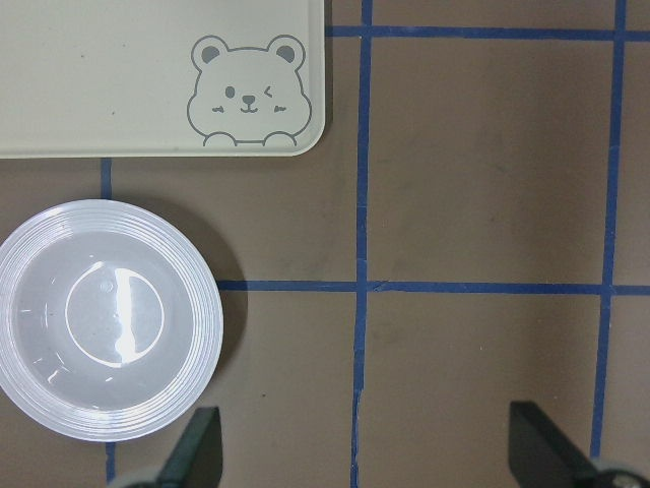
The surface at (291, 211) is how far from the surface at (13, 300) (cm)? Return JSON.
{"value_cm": 26.9}

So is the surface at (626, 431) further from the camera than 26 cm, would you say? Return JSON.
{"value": true}

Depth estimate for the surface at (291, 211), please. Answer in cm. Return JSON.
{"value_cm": 45.3}

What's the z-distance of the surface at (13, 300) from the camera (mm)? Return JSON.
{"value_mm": 434}

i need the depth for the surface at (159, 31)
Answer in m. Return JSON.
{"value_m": 0.436}

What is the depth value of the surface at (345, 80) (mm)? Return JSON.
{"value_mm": 441}

